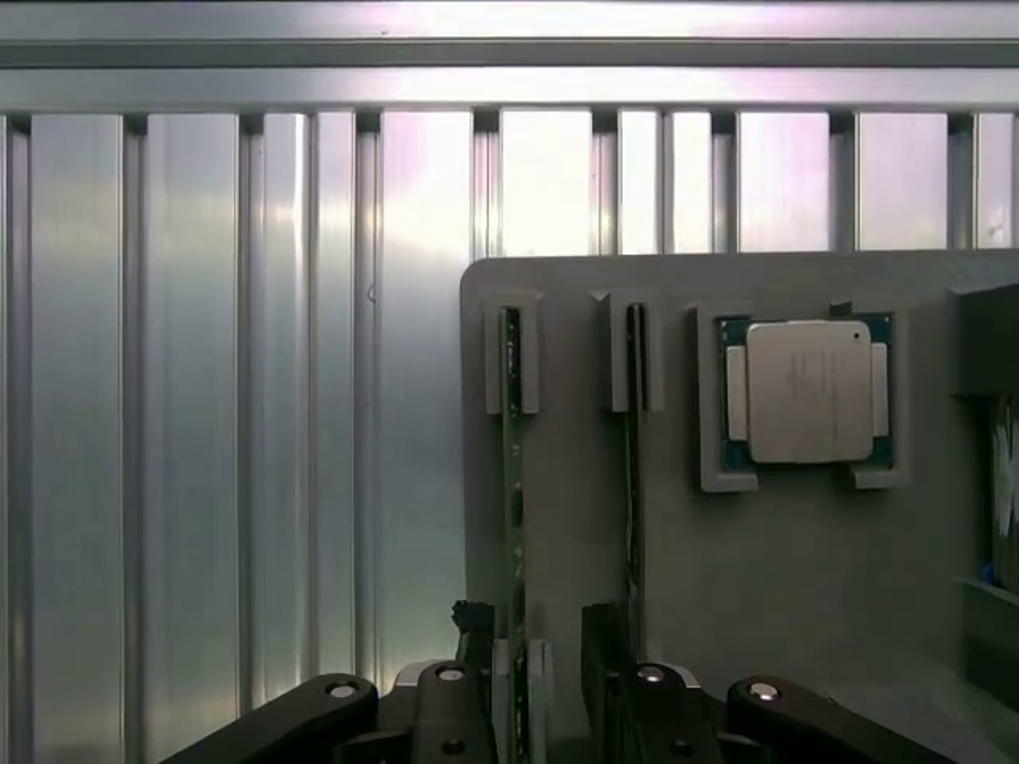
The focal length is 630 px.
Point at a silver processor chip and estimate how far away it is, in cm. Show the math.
Position in the image: (811, 390)
Edge pixels: (808, 320), (810, 462)
Apparent size = sqrt((810 - 808)^2 + (462 - 320)^2) = 142 px
Physical size ≈ 4.3 cm
Depth = focal length * physical size / apparent size = 630 * 4.3 / 142 = 19.1 cm
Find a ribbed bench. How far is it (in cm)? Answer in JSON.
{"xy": [193, 400], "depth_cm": 20.9}
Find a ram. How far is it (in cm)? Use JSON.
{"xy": [513, 479], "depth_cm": 18.7}
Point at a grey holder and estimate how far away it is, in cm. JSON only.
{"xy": [765, 605], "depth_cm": 20.1}
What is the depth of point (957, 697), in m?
0.202
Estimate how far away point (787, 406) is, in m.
0.188
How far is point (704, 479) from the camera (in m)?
0.191
